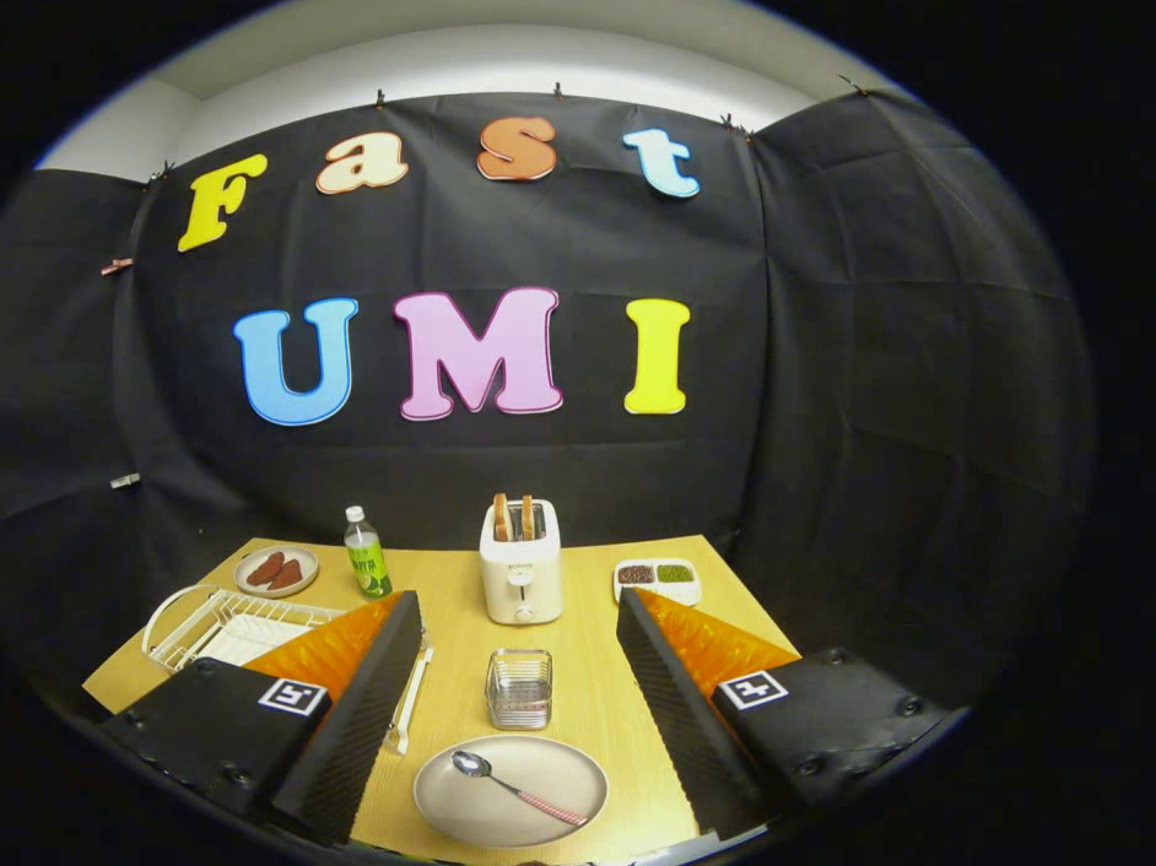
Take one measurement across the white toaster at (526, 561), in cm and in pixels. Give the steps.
Actual size ≈ 11.5 cm
Edges: (482, 564), (560, 560)
Apparent size = √((560 − 482)² + (564 − 560)²) = 78 px
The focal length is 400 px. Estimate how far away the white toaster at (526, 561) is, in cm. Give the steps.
Depth = focal length × actual size / apparent size = 400 × 11.5 / 78 = 59.0 cm
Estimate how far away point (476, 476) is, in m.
0.896
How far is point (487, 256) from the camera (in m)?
0.781
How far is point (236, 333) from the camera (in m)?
0.752
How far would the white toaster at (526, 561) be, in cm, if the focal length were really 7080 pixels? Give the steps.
Depth = focal length × actual size / apparent size = 7080 × 11.5 / 78 = 1043.8 cm
